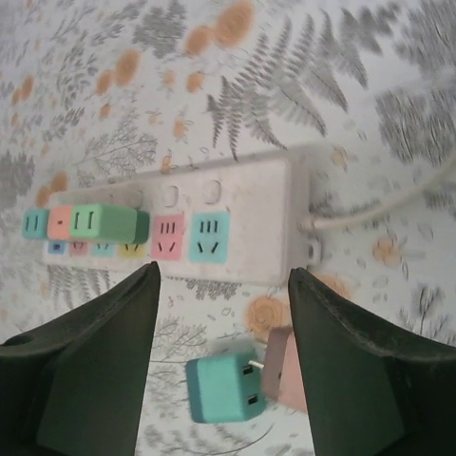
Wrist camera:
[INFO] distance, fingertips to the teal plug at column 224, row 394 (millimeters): 121
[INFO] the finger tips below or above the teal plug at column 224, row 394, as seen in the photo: above
